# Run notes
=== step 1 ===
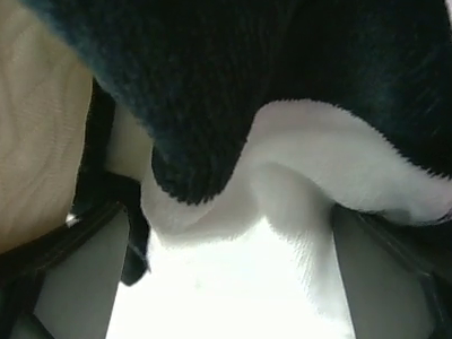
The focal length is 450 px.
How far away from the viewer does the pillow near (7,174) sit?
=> 9.4 centimetres
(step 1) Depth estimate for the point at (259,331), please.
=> 20.0 centimetres
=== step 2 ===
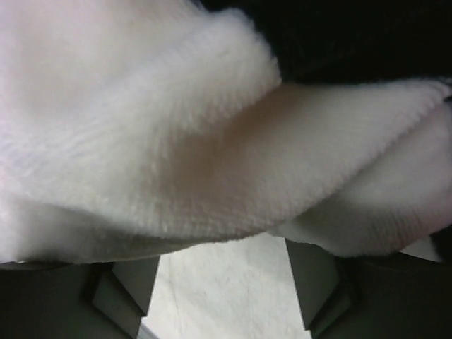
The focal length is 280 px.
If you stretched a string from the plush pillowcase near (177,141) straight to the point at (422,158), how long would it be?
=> 5.6 centimetres
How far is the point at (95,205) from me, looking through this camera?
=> 5.4 centimetres
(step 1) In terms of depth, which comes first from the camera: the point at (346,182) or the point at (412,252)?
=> the point at (412,252)
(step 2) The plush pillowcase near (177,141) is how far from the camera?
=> 5.4 centimetres
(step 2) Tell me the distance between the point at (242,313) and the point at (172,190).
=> 18.5 centimetres
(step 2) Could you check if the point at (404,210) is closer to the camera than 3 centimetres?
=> no
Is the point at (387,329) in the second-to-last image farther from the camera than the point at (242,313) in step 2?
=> no
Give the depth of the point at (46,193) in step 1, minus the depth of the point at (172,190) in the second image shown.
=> 5.1 centimetres
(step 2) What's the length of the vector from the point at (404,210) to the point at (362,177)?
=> 1.3 centimetres
